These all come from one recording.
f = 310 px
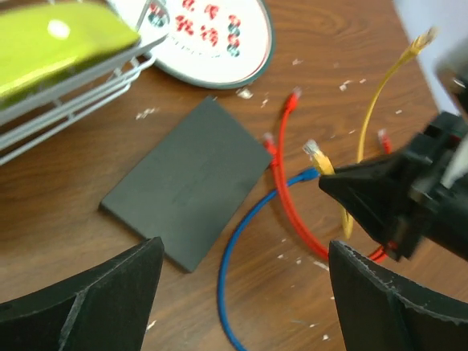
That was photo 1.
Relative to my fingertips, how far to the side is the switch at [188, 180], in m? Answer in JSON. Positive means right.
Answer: {"right_m": -0.06}
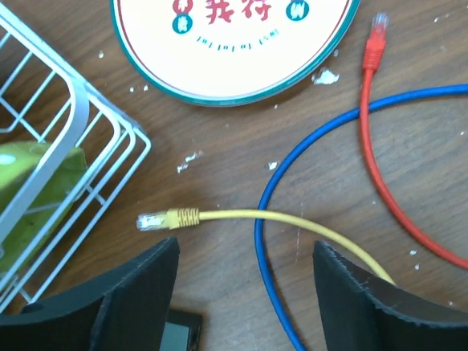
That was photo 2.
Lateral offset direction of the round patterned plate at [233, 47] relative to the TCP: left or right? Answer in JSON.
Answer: {"value": "left"}
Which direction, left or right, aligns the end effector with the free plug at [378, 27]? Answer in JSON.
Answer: {"value": "right"}
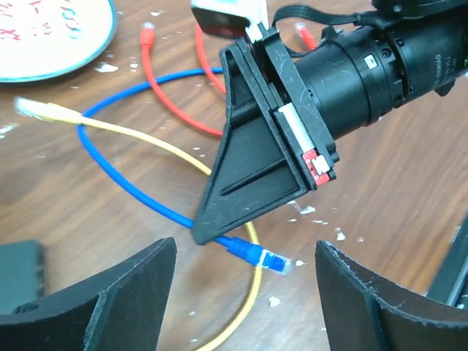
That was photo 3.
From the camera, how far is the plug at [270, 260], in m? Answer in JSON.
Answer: {"value_m": 0.20}
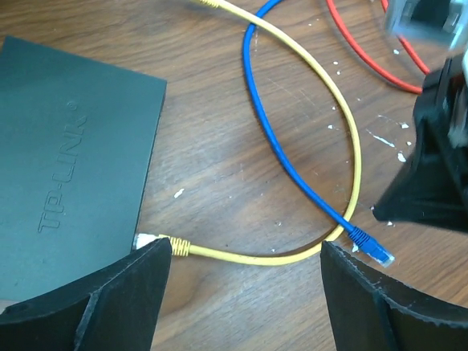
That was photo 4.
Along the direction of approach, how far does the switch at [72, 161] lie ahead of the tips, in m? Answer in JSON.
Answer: {"value_m": 0.07}
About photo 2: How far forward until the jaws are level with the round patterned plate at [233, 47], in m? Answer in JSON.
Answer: {"value_m": 0.17}
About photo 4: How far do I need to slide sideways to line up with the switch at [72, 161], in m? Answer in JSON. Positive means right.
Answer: {"right_m": -0.11}
